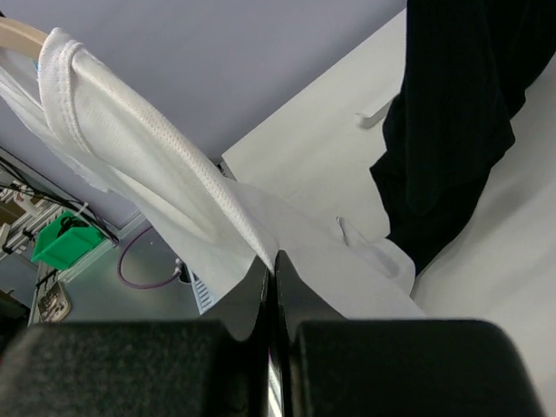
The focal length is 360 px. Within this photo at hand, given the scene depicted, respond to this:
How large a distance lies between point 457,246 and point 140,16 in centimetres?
68.5

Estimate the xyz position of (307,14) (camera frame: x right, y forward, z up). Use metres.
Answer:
(0.068, 0.804, 0.442)

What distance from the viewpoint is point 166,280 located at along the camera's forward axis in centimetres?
68.7

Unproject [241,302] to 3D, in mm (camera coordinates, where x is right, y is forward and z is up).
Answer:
(-9, 90, -24)

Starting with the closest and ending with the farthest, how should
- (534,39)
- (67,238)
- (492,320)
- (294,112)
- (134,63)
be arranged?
(492,320), (534,39), (134,63), (294,112), (67,238)

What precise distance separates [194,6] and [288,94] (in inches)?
11.58

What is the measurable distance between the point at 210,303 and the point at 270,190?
9.39 inches

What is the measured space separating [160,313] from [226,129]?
0.459 metres

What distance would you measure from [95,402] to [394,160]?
1.625ft

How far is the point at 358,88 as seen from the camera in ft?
2.450

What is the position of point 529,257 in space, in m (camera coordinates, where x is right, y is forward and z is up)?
(0.278, 0.389, -0.055)

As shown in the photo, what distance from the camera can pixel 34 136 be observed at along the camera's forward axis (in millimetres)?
723

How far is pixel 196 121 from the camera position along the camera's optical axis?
2.741ft

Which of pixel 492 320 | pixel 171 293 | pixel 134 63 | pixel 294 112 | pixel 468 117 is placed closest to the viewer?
pixel 468 117

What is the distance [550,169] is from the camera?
1.430 ft

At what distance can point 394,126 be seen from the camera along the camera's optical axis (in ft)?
1.403

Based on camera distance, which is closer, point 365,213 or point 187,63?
point 365,213

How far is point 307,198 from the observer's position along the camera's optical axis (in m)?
0.627

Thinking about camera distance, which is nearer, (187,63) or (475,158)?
(475,158)

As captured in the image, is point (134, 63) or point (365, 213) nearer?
point (365, 213)

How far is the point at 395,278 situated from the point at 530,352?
143 mm

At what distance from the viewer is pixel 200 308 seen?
0.597 m

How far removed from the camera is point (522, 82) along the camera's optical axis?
496 millimetres
